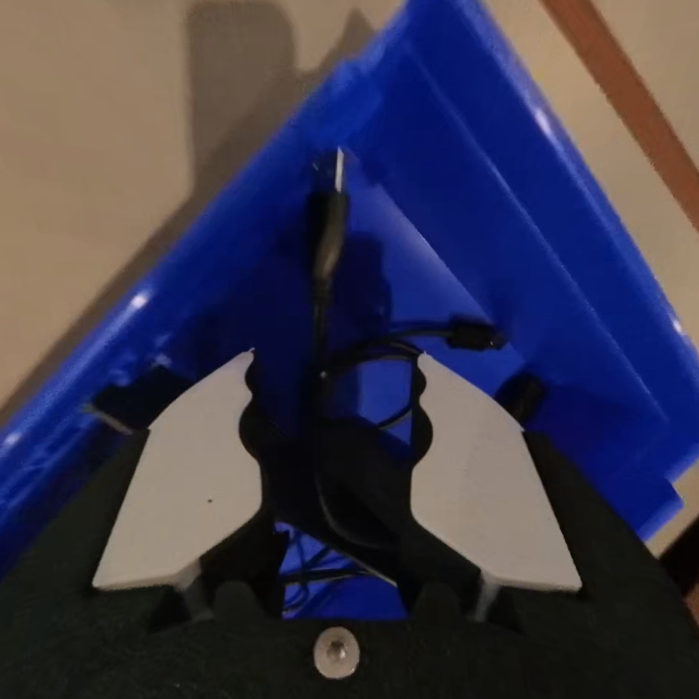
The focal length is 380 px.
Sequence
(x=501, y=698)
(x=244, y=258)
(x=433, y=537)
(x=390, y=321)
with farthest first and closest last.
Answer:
(x=390, y=321), (x=244, y=258), (x=433, y=537), (x=501, y=698)

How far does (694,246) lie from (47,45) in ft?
1.217

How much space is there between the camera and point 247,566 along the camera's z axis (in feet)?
0.216

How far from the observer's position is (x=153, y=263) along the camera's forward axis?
196 mm

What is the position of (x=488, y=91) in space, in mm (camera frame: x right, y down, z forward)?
(41, -75, 125)

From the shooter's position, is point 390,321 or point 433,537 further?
point 390,321

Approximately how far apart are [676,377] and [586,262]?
0.064 m

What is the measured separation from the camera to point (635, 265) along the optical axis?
0.137 metres

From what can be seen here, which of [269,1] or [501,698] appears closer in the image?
[501,698]

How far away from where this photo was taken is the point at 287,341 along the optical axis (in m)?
0.212

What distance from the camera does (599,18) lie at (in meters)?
0.227

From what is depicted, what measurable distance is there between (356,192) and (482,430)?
0.157m

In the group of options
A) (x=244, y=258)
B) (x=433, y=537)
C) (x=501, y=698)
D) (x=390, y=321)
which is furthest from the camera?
(x=390, y=321)

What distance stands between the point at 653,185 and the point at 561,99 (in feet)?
0.267

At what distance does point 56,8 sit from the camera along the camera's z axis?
0.173m

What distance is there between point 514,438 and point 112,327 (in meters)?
0.107

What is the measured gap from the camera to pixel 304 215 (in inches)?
7.85

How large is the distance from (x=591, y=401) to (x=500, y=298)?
3.12 inches

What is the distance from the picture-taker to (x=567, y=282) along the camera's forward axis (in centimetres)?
16.3

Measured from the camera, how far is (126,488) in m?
0.072

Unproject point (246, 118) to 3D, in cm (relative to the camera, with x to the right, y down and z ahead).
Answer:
(-5.0, -10.9, 19.6)

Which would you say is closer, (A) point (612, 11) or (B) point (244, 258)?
(B) point (244, 258)

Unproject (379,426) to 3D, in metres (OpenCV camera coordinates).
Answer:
(0.018, 0.048, 0.231)
